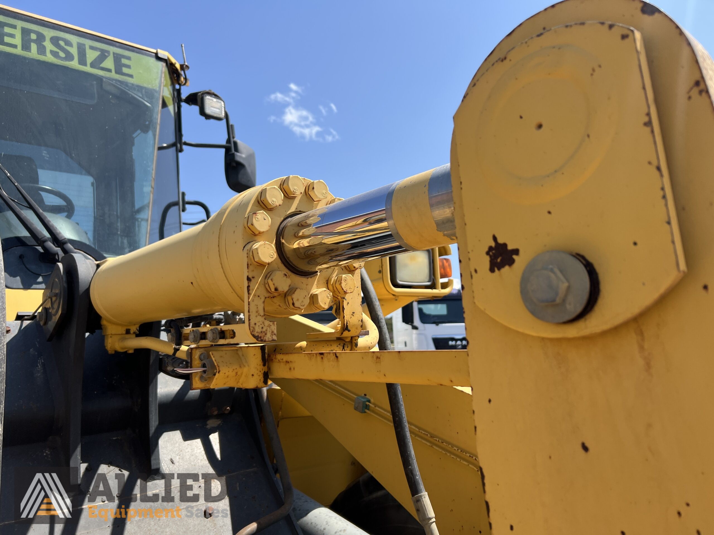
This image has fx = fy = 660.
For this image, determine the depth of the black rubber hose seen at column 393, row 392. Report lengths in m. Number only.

2.02

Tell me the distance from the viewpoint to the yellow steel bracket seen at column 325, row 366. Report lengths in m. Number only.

1.59

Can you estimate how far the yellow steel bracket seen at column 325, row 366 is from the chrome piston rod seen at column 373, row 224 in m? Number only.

0.36

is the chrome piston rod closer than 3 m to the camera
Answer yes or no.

yes

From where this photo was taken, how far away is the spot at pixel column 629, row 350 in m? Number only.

0.99

